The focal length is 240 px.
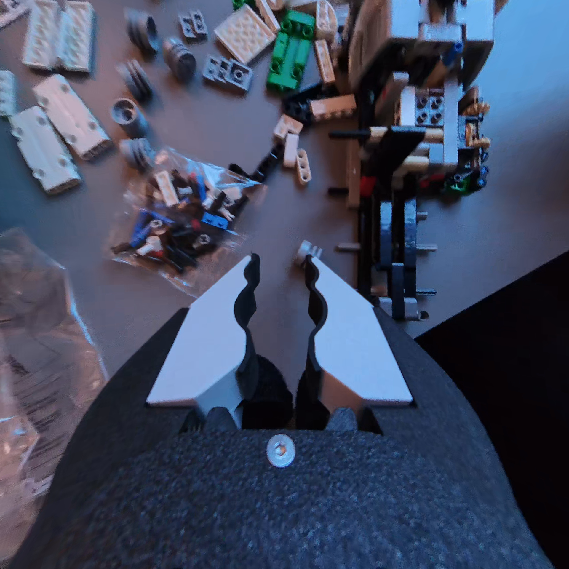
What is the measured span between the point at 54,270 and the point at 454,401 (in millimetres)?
232

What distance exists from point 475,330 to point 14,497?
32.9cm

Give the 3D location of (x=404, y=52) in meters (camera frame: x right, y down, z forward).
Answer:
(0.062, -0.121, 0.124)

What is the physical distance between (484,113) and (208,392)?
193 millimetres

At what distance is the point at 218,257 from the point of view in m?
0.172

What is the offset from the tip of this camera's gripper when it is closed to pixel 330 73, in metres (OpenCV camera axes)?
(0.034, -0.143, 0.025)

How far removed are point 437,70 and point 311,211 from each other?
0.326 feet

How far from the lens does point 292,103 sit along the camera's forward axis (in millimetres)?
171

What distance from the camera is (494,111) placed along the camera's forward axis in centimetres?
18.4

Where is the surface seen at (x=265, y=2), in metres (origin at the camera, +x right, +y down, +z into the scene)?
(-0.014, -0.202, 0.171)

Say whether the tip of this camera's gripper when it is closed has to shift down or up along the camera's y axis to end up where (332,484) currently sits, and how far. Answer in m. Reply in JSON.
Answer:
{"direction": "down", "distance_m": 0.052}

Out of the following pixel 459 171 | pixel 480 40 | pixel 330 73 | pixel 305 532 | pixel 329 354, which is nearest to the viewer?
pixel 305 532

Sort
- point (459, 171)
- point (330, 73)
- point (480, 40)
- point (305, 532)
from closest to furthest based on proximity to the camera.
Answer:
point (305, 532), point (480, 40), point (459, 171), point (330, 73)

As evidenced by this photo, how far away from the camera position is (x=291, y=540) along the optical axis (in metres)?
0.039

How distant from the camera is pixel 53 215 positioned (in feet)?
0.557

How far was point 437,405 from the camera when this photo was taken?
0.062 metres

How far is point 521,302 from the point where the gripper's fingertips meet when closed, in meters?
0.184

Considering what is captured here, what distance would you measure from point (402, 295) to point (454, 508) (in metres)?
0.124

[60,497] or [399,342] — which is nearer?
[60,497]

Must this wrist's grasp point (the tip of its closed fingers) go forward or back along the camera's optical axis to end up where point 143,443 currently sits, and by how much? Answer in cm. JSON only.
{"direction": "back", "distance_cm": 9.9}

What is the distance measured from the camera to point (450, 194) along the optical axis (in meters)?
0.181

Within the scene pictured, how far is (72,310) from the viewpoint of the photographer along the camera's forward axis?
16.7 centimetres

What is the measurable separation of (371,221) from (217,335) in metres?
0.138

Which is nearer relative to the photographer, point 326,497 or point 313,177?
point 326,497

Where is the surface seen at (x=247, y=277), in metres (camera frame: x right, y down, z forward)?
(-0.018, -0.004, 0.116)

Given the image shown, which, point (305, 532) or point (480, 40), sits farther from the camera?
point (480, 40)

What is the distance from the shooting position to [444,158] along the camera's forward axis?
13.1 cm
